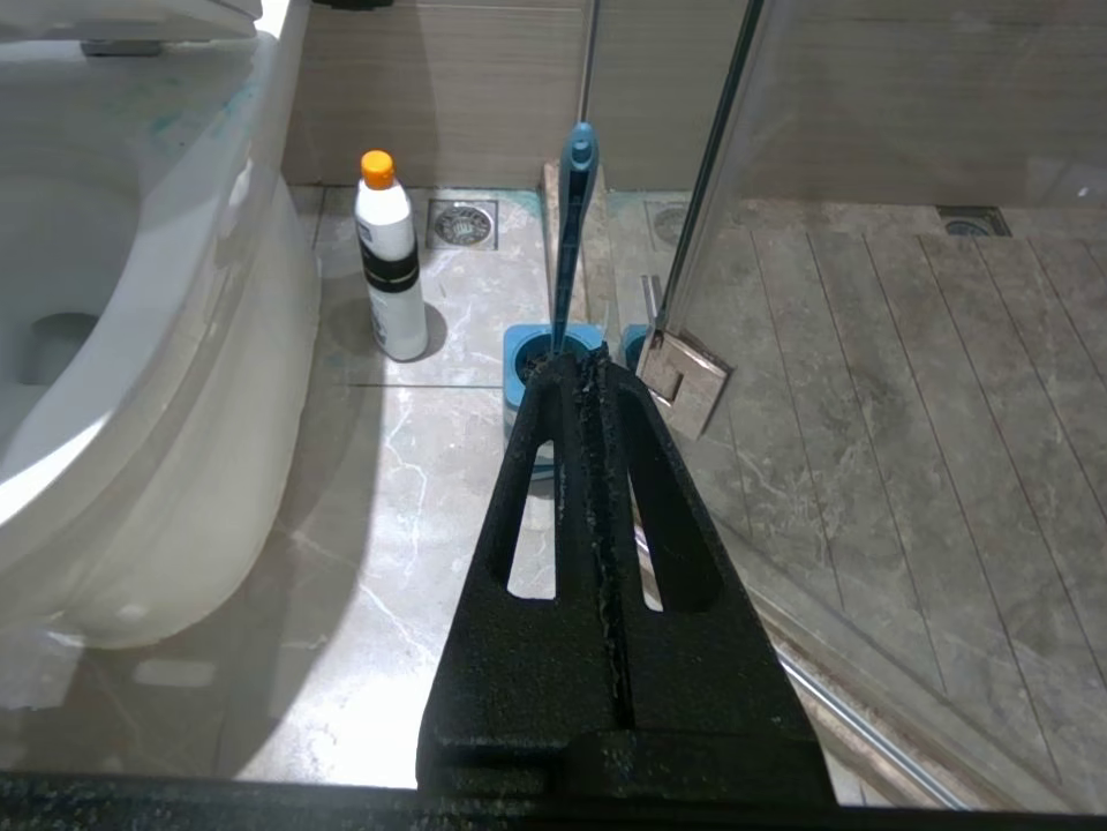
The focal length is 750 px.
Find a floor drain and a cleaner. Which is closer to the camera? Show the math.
Floor drain: at (464, 223), depth ≈ 108.9 cm
Cleaner: at (382, 206), depth ≈ 75.6 cm
Compare the depths: 75.6 < 108.9
Answer: cleaner
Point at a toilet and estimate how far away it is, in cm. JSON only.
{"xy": [43, 269], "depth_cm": 66.8}
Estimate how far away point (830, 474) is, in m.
0.53
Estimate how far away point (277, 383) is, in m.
0.85
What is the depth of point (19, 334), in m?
0.67
